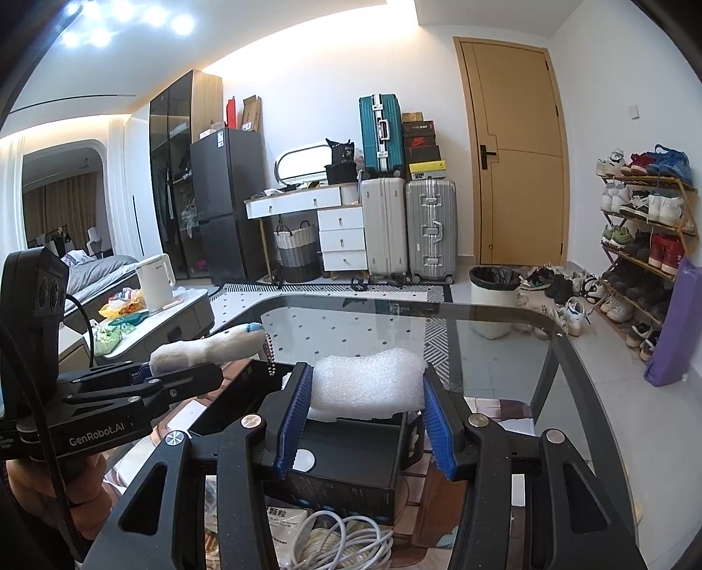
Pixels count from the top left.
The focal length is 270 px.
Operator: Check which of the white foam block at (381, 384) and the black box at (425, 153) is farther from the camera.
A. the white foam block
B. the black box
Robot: B
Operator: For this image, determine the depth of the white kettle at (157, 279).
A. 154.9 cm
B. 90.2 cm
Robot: B
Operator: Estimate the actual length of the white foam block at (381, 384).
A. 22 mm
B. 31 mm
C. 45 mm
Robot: C
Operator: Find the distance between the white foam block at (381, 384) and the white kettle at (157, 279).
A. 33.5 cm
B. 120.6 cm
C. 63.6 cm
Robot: B
